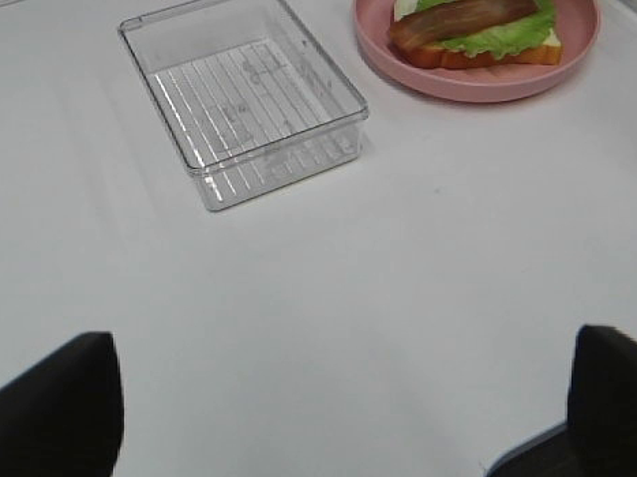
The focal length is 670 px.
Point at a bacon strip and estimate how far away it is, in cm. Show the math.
Position in the image: (445, 21)
Opposite edges: (457, 0), (467, 35)
Size in pixels = √((467 - 457)² + (35 - 0)²) = 36 px
Physical size ≈ 3.1 cm
Distance = focal length × physical size / size in pixels = 670 × 3.1 / 36 = 57.7 cm
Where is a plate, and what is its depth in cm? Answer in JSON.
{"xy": [579, 17], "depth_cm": 58.2}
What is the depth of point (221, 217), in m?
0.469
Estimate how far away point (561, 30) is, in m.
0.586
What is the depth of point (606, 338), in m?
0.110
